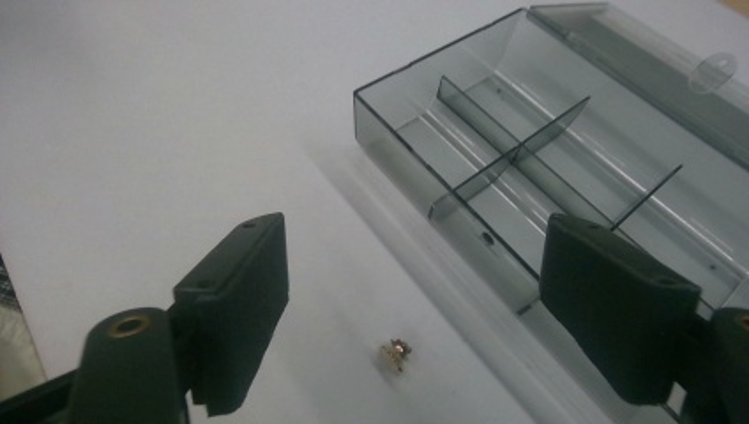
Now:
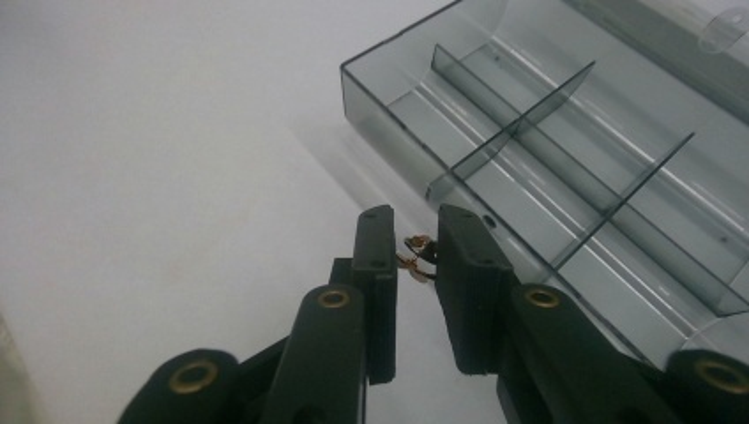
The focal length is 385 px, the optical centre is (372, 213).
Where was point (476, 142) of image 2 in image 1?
[477, 166]
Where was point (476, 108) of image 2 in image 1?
[478, 135]
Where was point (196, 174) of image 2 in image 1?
[214, 186]
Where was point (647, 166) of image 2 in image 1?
[638, 195]
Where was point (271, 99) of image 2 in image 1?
[286, 120]
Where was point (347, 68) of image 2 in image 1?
[359, 94]
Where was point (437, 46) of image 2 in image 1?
[443, 78]
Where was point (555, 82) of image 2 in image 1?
[552, 114]
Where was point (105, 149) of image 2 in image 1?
[129, 160]
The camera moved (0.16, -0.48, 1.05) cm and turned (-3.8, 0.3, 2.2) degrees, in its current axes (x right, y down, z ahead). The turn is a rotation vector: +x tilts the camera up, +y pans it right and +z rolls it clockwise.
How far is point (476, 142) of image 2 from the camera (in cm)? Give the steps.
Match in image 1: (477, 166)
Lens distortion: small
Without the rotation = (477, 166) rotated by (3.8, -0.3, -2.2) degrees = (474, 136)
Shift in y = 136 − 142 = -6 px, too small to triangulate
Depth ≈ 19.8 cm
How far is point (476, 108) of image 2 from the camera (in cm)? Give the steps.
Match in image 1: (478, 135)
Lens distortion: small
Without the rotation = (478, 135) rotated by (3.8, -0.3, -2.2) degrees = (474, 104)
Shift in y = 104 − 108 = -4 px, too small to triangulate
Depth ≈ 20.3 cm
